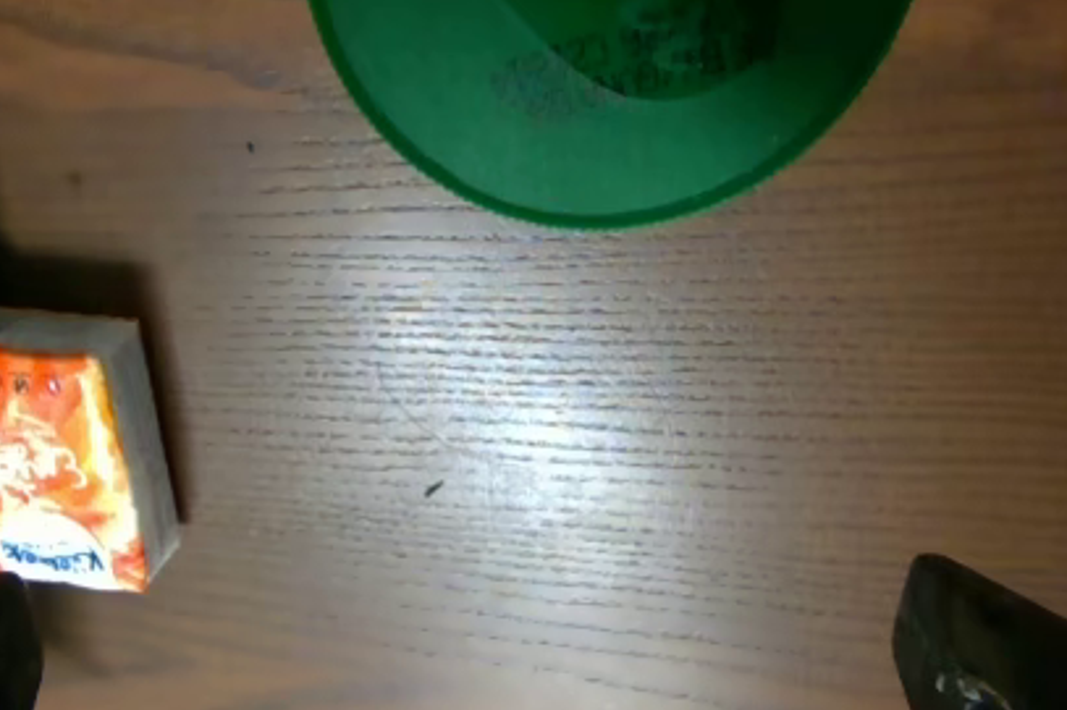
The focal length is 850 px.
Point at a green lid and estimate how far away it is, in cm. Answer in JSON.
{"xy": [606, 22], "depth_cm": 9.2}
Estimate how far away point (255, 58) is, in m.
0.186
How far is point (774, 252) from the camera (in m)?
0.185
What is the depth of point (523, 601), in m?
0.242
